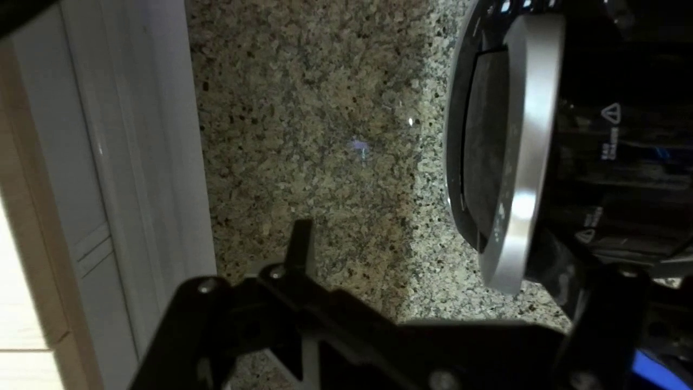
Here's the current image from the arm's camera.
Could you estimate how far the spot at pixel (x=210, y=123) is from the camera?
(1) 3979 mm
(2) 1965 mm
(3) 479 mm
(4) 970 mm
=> (3) 479 mm
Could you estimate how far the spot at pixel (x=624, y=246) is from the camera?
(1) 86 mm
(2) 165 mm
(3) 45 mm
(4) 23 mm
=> (2) 165 mm
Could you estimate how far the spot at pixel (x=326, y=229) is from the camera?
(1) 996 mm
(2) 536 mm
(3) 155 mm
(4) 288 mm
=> (2) 536 mm
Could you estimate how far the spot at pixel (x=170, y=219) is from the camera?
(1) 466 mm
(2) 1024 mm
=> (1) 466 mm
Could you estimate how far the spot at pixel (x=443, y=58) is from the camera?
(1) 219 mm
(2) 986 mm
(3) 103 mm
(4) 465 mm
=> (4) 465 mm
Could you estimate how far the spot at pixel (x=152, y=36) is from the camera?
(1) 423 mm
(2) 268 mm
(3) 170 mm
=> (1) 423 mm
